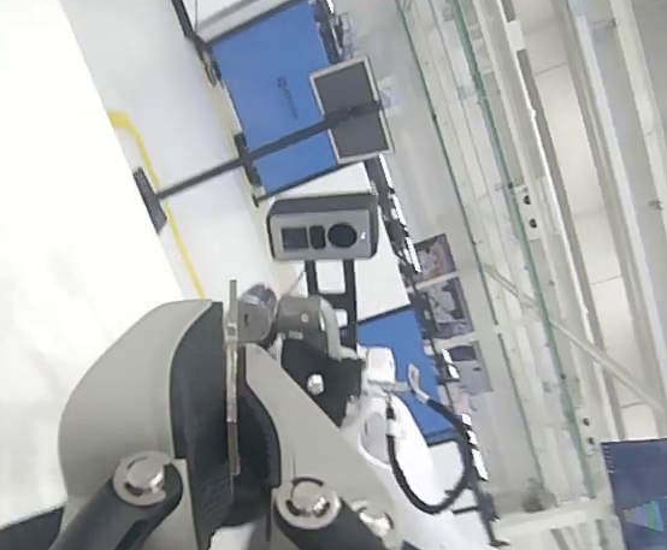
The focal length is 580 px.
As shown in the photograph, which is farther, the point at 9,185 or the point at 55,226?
the point at 55,226

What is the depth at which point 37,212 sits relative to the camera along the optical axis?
0.45 meters

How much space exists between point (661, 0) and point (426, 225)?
253.0cm

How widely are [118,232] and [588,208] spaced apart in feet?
19.57

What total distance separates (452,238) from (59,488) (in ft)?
19.63

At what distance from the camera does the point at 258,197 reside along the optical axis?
4.66m

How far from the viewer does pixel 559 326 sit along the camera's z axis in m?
6.09

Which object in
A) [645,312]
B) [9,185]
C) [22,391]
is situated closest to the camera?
[22,391]

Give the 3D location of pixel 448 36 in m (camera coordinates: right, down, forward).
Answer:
(1.026, -2.164, 5.736)

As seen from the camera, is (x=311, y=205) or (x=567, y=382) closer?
(x=311, y=205)

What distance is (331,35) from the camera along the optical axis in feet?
14.74

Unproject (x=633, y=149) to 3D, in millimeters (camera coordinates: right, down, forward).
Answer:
(2397, -998, 5173)

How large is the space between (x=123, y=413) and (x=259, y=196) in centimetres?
462.2

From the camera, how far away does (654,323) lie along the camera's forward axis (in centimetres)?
532.4

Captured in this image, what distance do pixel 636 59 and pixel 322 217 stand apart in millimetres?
5348

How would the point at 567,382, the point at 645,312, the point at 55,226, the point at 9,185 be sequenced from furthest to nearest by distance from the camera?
1. the point at 567,382
2. the point at 645,312
3. the point at 55,226
4. the point at 9,185

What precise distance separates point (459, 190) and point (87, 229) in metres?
5.74

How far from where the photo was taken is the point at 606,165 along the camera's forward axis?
523.4cm

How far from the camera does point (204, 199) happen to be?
3792 millimetres

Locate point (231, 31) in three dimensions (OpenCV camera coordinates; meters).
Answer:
(-0.762, -1.824, 4.455)

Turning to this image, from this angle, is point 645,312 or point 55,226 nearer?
point 55,226

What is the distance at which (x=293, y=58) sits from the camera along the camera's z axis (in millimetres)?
4479

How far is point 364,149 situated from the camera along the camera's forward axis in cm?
268.0
